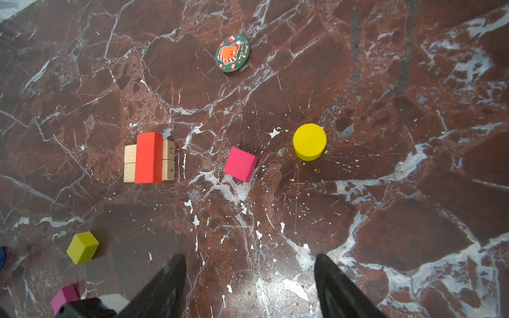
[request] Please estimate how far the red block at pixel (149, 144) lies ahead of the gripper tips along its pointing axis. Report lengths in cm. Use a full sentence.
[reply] The approach-axis offset between the TCP and the red block at pixel (149, 144) is 15.3cm.
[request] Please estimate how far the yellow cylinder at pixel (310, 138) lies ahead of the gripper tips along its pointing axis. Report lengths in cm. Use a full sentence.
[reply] The approach-axis offset between the TCP and the yellow cylinder at pixel (310, 138) is 9.8cm.
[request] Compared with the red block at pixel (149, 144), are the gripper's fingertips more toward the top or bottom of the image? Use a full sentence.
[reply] The gripper's fingertips are nearer the bottom of the image than the red block at pixel (149, 144).
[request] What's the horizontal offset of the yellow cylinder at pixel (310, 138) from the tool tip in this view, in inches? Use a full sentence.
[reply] The off-center distance of the yellow cylinder at pixel (310, 138) from the gripper centerline is 2.4in right.
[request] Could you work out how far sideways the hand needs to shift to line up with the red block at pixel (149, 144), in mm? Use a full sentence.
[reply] Lining my fingers up with the red block at pixel (149, 144) takes a sideways move of 123mm left.
